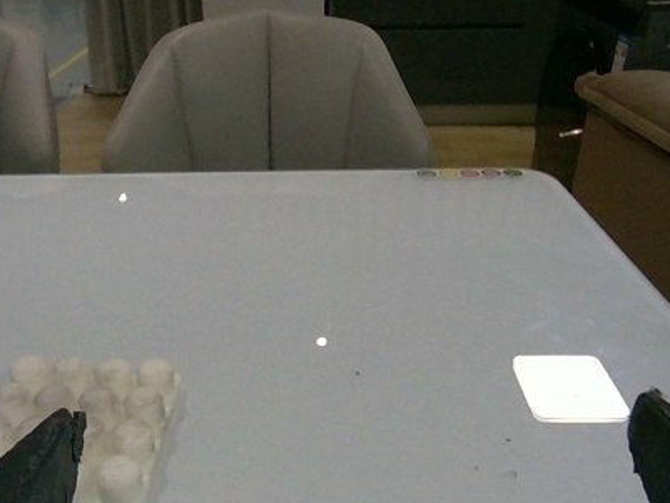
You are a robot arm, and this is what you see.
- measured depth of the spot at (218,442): 18.0 inches
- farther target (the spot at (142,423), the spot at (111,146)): The spot at (111,146)
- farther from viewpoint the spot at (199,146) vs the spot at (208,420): The spot at (199,146)
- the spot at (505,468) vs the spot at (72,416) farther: The spot at (505,468)
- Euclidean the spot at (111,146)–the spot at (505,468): 27.5 inches
